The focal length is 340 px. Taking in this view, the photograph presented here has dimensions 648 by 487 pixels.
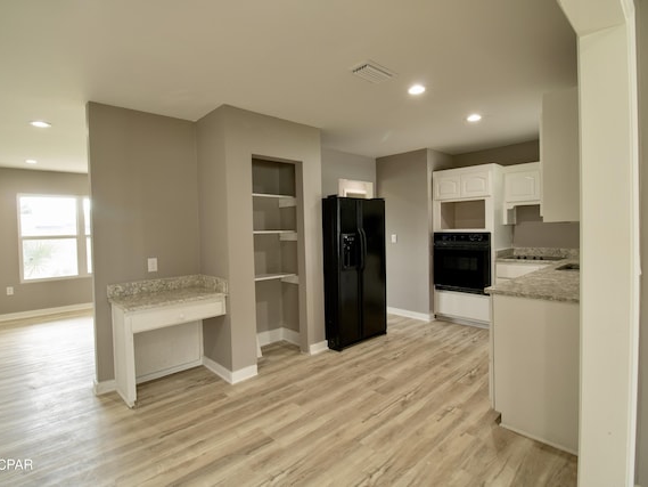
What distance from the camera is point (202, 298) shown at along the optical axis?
2951 millimetres

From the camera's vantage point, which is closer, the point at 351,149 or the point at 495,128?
the point at 495,128

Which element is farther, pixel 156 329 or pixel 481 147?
pixel 481 147

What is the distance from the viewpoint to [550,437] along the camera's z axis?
2.16 metres

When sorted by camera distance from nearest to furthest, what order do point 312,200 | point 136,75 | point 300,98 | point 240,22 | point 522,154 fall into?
point 240,22 → point 136,75 → point 300,98 → point 312,200 → point 522,154

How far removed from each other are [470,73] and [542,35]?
55 centimetres

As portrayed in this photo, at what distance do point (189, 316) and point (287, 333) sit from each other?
1.57 metres

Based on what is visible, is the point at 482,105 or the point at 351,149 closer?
the point at 482,105

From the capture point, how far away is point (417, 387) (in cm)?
294

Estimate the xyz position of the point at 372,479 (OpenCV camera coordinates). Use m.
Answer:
(0.27, 1.30, 1.87)

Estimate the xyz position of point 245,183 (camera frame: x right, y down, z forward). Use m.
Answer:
(-0.74, -0.57, 3.14)

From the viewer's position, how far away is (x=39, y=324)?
5.19m

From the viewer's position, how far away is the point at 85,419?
8.21ft

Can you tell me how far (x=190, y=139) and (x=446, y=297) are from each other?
395 cm

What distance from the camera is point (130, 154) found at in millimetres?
3059

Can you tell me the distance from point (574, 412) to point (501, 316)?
645mm

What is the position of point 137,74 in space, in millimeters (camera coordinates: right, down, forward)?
(-1360, -1225, 2410)

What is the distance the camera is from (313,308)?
12.4ft

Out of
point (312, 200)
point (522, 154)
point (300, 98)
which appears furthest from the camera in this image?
point (522, 154)

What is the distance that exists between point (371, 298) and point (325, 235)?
3.27 feet

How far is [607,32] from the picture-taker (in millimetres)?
1317

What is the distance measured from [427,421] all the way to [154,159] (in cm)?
326

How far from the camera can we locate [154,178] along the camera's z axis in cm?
321
